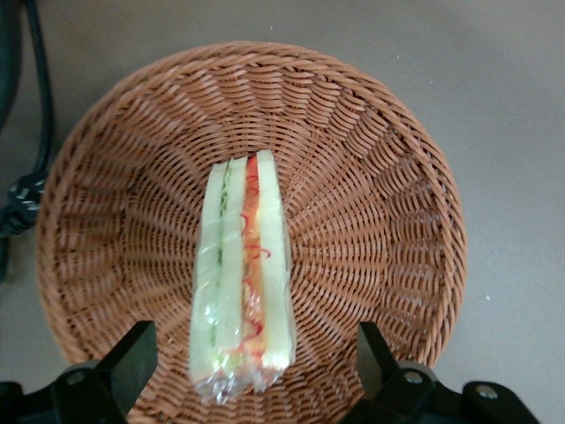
> Determine whether the sandwich at <241, 275> or pixel <393, 257> is closer to the camera.
sandwich at <241, 275>
> Quick one: depth of pixel <542, 33>? Use inches. Roughly is fine. Leave out the unit.
11
> Answer this for the image: pixel <11, 148> closer to the camera than pixel <134, 122>?
no
> need distance pixel <350, 224> to the sandwich at <241, 275>
Use inches. Roughly is fine. Leave out the unit.
4
> In terms of distance to the camera, which is greater: pixel <346, 310> or pixel <376, 332>?
pixel <346, 310>
> Is pixel <350, 224> less than 6 inches from the camera?
no
